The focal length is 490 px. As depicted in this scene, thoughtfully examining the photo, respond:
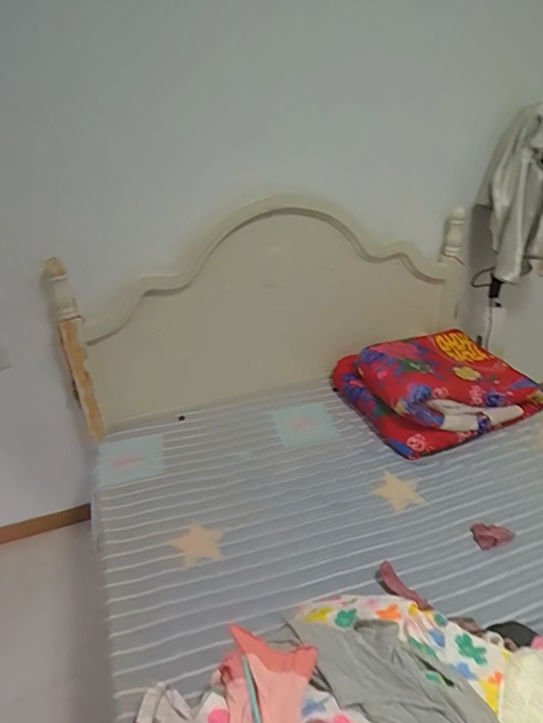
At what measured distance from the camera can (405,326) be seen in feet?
6.905

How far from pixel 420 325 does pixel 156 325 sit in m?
1.126

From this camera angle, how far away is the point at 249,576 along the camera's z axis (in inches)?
49.12

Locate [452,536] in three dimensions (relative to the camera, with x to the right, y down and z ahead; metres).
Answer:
(0.496, 0.480, 1.335)

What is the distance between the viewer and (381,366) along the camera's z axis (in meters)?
1.754

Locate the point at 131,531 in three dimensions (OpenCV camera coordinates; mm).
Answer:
(-399, 484, 1389)

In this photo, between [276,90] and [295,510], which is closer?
[276,90]

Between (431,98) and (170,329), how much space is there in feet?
4.063

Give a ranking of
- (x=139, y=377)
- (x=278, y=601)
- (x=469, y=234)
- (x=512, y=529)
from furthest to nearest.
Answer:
(x=469, y=234) > (x=139, y=377) > (x=512, y=529) > (x=278, y=601)

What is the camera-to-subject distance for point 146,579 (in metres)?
1.242

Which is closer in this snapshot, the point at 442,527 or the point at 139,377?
the point at 442,527

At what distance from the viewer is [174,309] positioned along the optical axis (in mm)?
1721

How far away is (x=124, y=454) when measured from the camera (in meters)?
1.694

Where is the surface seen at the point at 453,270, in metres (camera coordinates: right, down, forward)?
(0.756, -0.377, 2.028)

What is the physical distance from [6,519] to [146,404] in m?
0.749

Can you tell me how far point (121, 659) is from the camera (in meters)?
1.063

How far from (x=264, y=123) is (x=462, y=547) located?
126.0 cm

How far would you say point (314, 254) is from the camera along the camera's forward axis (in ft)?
5.970

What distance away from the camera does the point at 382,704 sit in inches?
23.70

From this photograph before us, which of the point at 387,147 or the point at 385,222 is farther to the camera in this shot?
the point at 385,222

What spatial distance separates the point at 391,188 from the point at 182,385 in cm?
108.5

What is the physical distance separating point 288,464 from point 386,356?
54.9 cm

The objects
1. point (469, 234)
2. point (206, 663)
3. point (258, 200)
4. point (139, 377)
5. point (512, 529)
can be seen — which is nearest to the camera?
point (206, 663)
